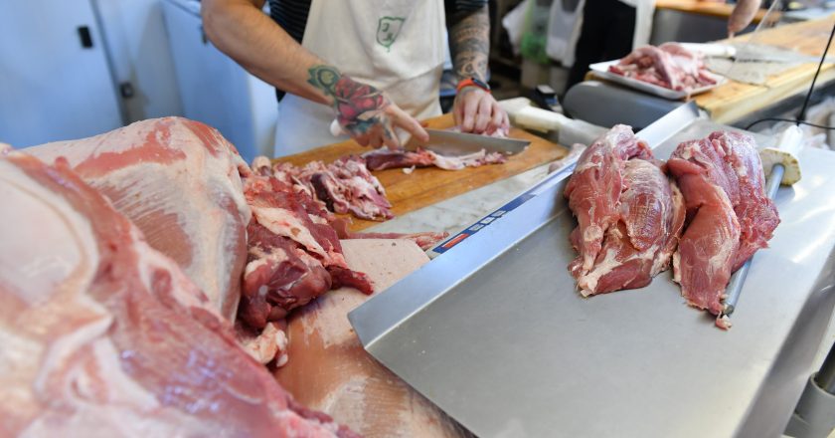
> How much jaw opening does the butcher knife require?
0.05 metres
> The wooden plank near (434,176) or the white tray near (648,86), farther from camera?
the white tray
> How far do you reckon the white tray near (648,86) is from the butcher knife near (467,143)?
0.54 metres
